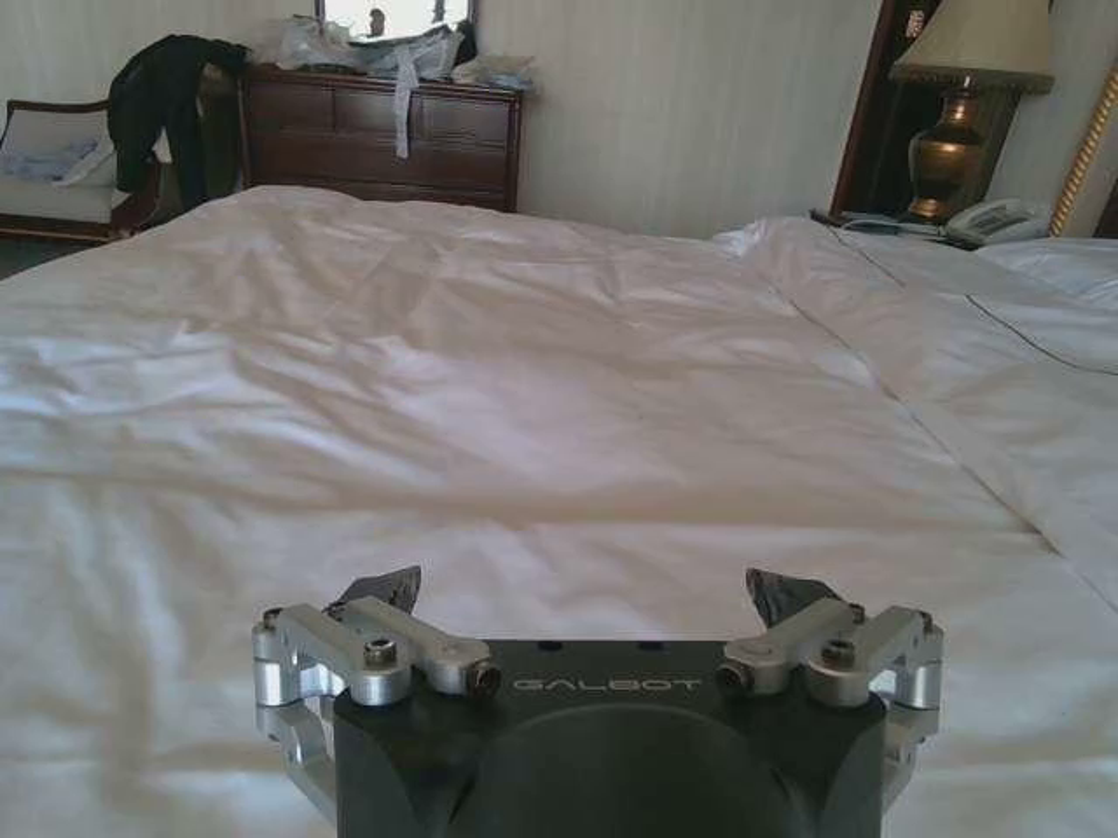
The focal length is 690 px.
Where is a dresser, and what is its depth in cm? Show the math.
Position in the image: (320, 130)
Opposite edges: (243, 126), (518, 150)
Size in the image = sqrt((518 - 243)^2 + (150 - 126)^2) = 276 px
True size: about 114.6 cm
Depth = focal length * true size / size in the image = 690 * 114.6 / 276 = 286.5 cm
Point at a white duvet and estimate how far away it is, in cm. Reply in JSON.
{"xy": [289, 393], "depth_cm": 59.1}
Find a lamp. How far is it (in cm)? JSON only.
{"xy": [975, 44], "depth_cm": 189.4}
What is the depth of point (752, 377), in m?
0.71
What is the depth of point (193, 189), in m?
2.59
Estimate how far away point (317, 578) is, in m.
0.40
